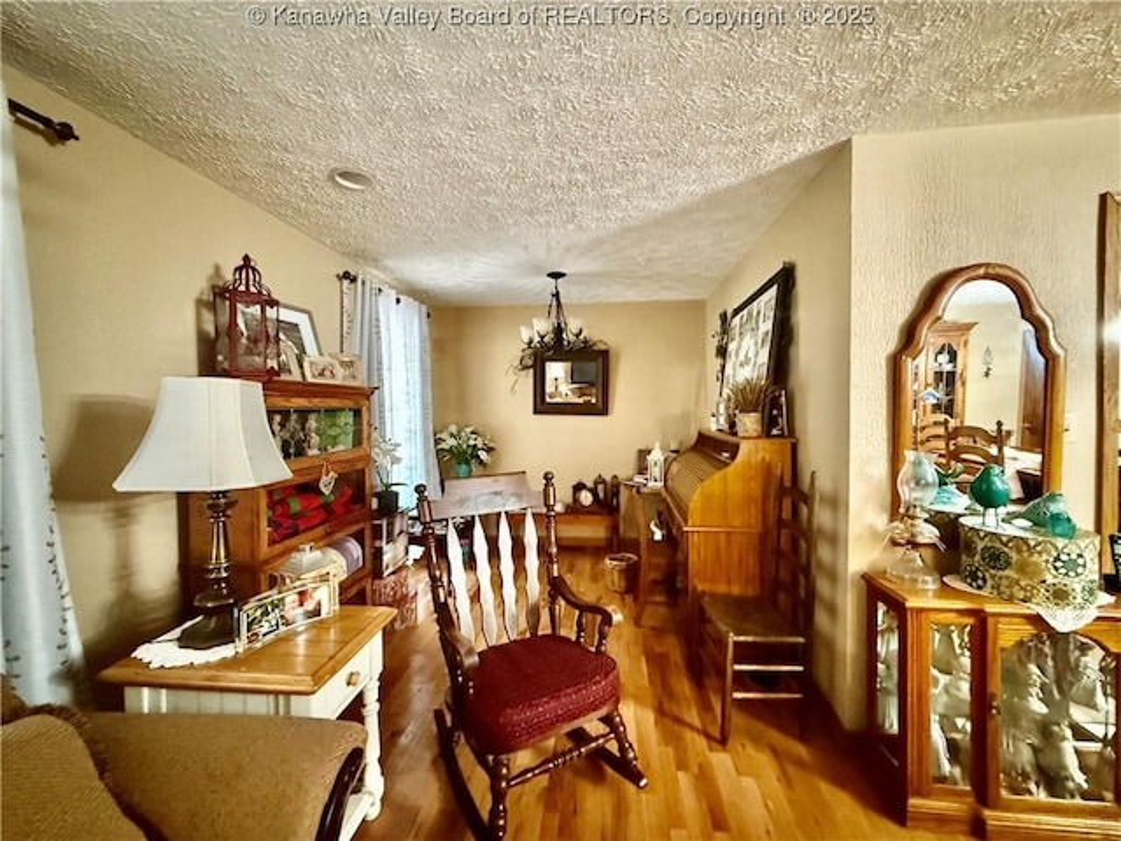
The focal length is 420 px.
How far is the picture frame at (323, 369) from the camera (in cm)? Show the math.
Endpoints: (302, 367), (343, 370)
Real size: about 20.7 cm
Size in pixels = sqrt((343 - 302)^2 + (370 - 367)^2) = 41 px
Distance from the camera = focal length * real size / size in pixels = 420 * 20.7 / 41 = 212.0 cm
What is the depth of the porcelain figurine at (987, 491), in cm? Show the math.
Endpoints: (991, 463), (991, 526)
Real size: about 21.7 cm
Size in pixels = 526 - 463 = 63 px
Distance from the camera = focal length * real size / size in pixels = 420 * 21.7 / 63 = 144.7 cm
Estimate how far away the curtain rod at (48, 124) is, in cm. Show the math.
Endpoints: (8, 108), (80, 139)
Real size: about 23.1 cm
Size in pixels = sqrt((80 - 8)^2 + (139 - 108)^2) = 78 px
Distance from the camera = focal length * real size / size in pixels = 420 * 23.1 / 78 = 124.4 cm
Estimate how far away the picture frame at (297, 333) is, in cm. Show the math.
Endpoints: (288, 304), (300, 357)
Real size: about 29.8 cm
Size in pixels = sqrt((300 - 288)^2 + (357 - 304)^2) = 54 px
Distance from the camera = focal length * real size / size in pixels = 420 * 29.8 / 54 = 231.8 cm
